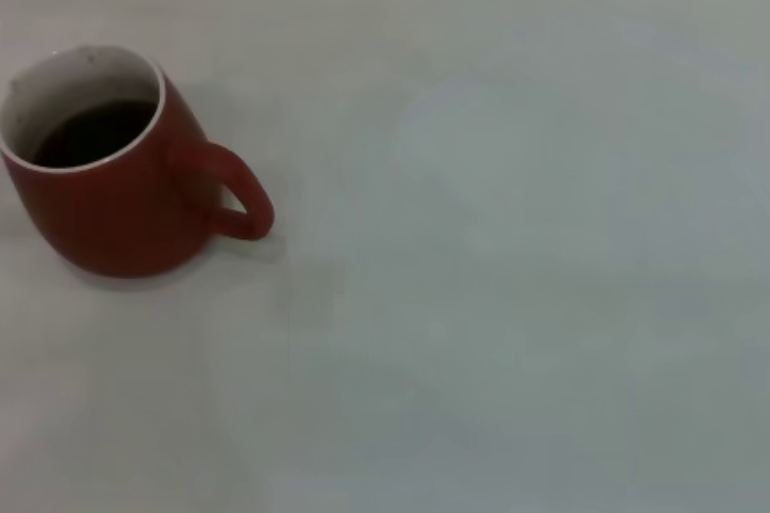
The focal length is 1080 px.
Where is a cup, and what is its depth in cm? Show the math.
Position in the image: (114, 189)
Opposite edges: (47, 239), (190, 112)
Size in pixels = √((190 - 47)² + (239 - 112)²) = 191 px
Physical size ≈ 9.9 cm
Depth = focal length × physical size / size in pixels = 1080 × 9.9 / 191 = 56.0 cm
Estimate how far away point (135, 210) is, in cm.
53.6
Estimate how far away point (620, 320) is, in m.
0.562
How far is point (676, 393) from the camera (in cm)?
54.2
